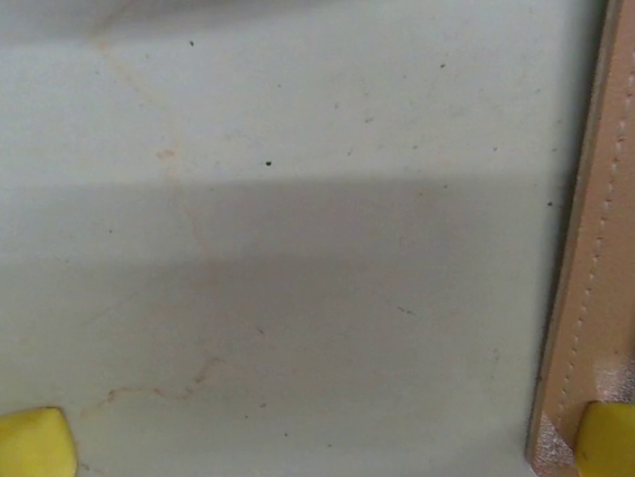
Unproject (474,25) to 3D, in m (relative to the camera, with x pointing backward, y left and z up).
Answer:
(-0.068, -0.021, 0.028)

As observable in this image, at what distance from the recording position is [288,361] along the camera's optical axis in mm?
86

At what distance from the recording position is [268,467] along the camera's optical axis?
0.310ft

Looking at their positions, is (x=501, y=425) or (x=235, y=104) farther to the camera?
(x=501, y=425)

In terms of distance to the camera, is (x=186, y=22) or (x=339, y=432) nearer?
(x=186, y=22)

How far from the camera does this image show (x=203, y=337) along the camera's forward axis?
0.275 ft

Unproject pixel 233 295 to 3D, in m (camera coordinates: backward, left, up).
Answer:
(-0.081, 0.013, -0.009)

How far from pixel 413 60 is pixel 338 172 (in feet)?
0.060

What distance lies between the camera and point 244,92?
0.070 m

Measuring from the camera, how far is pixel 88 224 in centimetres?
7.6

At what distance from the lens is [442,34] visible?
68mm

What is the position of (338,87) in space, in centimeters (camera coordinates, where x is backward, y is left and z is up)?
(-7.0, -0.3, 2.1)

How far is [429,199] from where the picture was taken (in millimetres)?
76

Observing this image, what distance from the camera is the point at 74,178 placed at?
0.242 feet

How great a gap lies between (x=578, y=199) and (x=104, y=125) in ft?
0.229

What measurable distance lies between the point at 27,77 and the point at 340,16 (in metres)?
0.043

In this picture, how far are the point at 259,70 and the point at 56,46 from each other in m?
0.027

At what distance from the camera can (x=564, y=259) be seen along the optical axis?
80 millimetres

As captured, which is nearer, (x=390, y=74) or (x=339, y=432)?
(x=390, y=74)

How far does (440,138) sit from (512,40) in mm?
16

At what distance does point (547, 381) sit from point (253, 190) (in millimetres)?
59
